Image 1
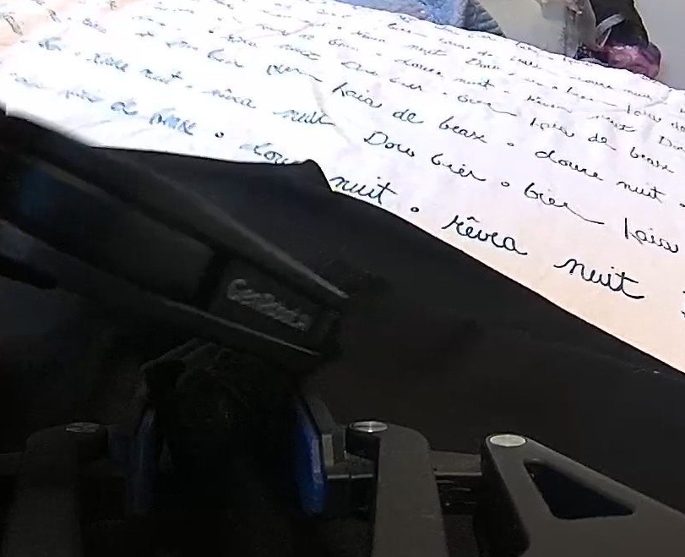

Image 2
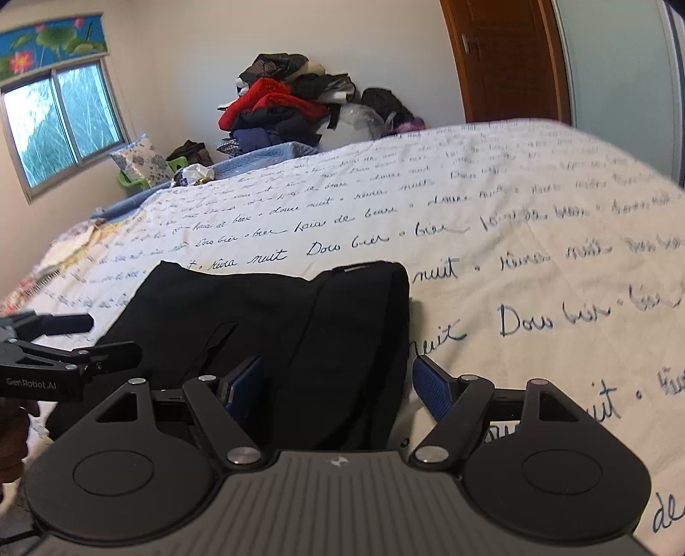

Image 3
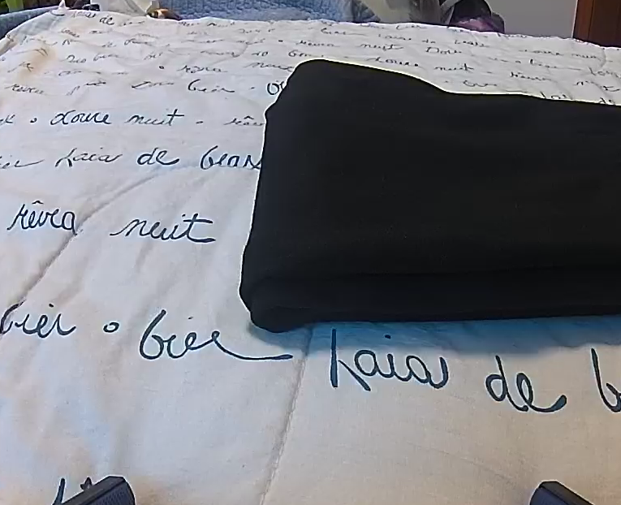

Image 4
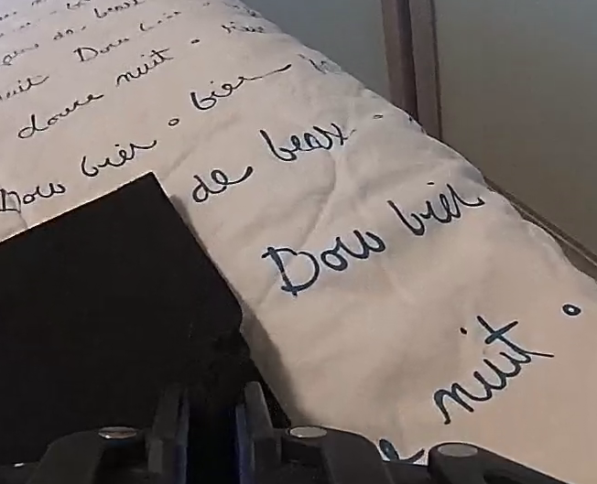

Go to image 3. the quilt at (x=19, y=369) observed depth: 18.7 cm
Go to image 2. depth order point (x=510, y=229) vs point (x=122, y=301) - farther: point (x=122, y=301)
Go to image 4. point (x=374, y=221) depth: 23.6 cm
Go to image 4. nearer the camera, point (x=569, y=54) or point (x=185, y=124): point (x=185, y=124)
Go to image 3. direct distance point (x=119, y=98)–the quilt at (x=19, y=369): 29.1 cm
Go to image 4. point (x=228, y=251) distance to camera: 24.0 cm
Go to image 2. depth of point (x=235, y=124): 193.9 cm
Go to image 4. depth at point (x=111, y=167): 30.5 cm
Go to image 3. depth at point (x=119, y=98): 43.0 cm
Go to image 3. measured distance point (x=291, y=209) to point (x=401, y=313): 5.8 cm
